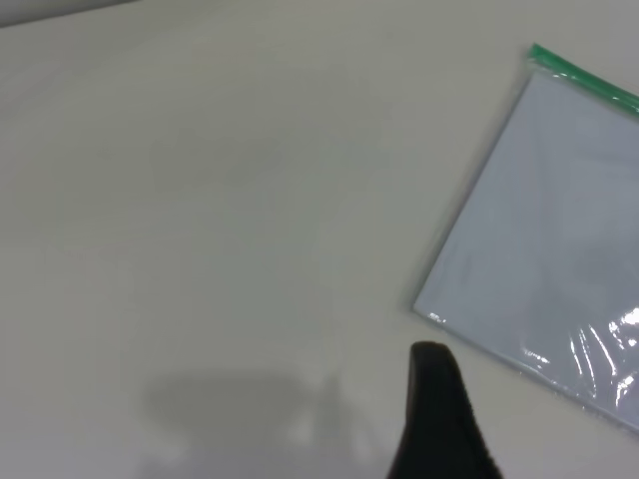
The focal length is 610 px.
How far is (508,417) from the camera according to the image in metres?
0.41

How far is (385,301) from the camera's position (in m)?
0.43

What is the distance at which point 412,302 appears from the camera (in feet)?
1.41

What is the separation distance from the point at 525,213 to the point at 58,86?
1.171 feet

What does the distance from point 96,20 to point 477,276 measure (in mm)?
346

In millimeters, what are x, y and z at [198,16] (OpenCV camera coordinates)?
(-100, -180, 479)

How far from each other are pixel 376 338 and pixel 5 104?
31.7cm

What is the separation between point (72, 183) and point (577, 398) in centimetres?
38.1

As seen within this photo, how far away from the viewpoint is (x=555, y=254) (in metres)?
0.45

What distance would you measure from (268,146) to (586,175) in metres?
0.24

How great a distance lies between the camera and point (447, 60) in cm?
48.4

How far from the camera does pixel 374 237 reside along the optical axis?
0.44m

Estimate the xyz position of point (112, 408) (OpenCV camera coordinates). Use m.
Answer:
(-0.138, 0.104, 0.397)

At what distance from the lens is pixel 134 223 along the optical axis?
0.43 metres

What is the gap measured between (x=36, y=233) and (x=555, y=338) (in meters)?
0.37

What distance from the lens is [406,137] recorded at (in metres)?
0.46

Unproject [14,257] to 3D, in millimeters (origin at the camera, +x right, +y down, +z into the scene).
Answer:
(-211, 8, 419)

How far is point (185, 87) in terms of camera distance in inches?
18.20
